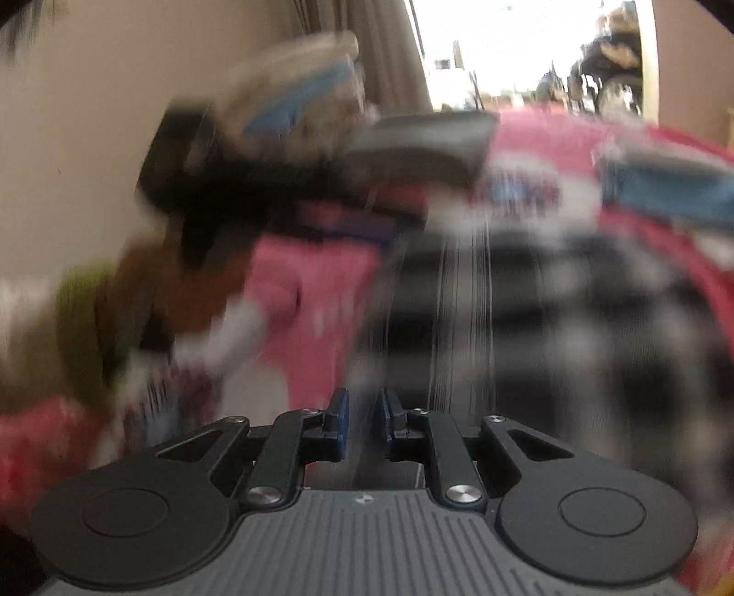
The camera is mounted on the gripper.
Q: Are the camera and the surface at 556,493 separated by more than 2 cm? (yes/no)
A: Yes
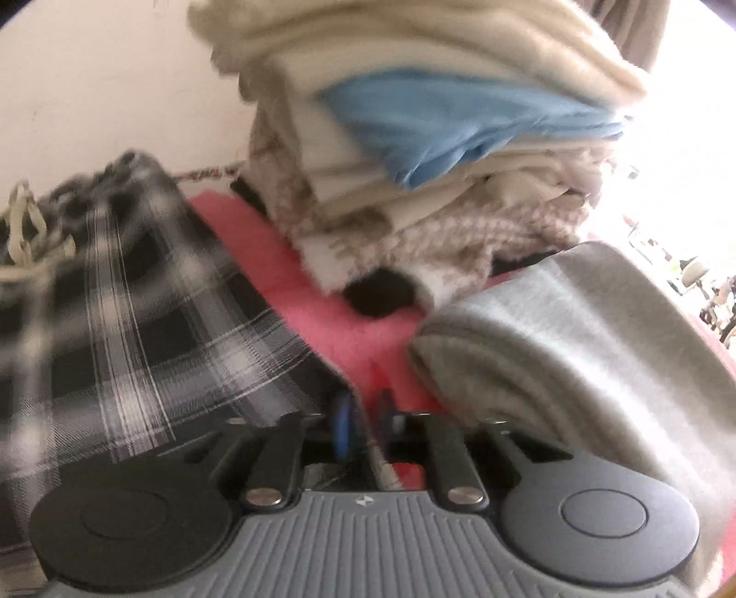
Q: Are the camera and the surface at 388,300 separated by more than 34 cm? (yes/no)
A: No
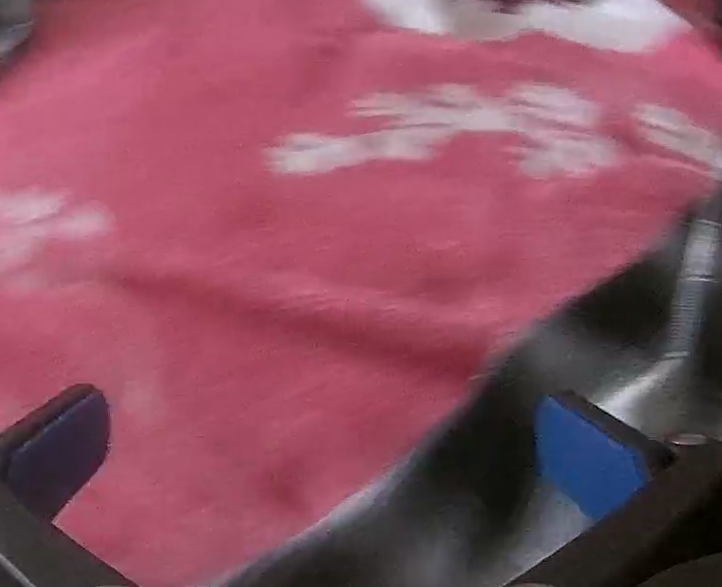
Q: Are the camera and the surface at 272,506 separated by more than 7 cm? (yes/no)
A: Yes
